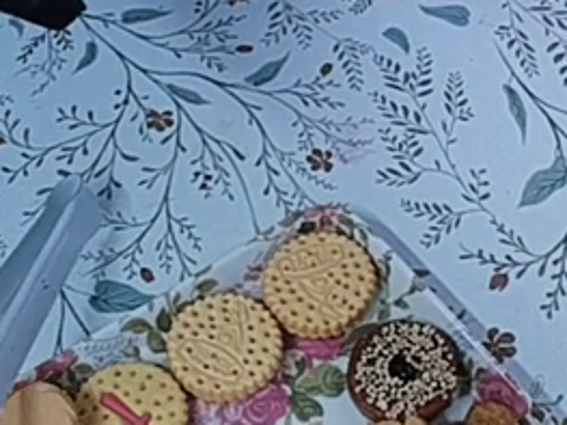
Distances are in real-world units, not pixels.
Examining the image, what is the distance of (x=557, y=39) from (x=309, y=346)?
23.6 cm

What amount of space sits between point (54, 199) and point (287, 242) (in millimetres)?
121

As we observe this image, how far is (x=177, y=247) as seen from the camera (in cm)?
34.4

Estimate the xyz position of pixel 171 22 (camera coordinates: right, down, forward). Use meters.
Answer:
(-0.068, -0.116, 0.434)

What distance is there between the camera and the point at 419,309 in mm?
308

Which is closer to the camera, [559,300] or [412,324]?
[412,324]

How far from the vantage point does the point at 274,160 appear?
0.37 m

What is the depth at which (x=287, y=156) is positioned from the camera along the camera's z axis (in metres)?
0.37

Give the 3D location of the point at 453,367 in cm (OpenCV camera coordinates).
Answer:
(6.8, 6.2, 28.4)

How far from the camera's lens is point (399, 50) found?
40.7cm

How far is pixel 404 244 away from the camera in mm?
338

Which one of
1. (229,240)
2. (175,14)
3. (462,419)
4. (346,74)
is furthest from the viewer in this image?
(175,14)

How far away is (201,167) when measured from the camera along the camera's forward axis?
1.210ft

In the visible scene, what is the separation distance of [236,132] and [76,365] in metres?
0.15

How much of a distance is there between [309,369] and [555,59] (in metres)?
0.23

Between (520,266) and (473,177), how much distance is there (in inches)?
2.10

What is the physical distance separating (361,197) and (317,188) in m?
0.02

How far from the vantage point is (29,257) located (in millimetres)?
311

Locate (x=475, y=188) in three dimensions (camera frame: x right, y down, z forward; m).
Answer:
(0.094, -0.010, 0.353)

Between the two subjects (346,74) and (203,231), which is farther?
(346,74)

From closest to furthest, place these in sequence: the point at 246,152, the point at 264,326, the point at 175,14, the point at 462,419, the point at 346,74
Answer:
the point at 462,419
the point at 264,326
the point at 246,152
the point at 346,74
the point at 175,14

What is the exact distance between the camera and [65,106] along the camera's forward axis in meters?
0.40

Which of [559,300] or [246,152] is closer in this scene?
[559,300]
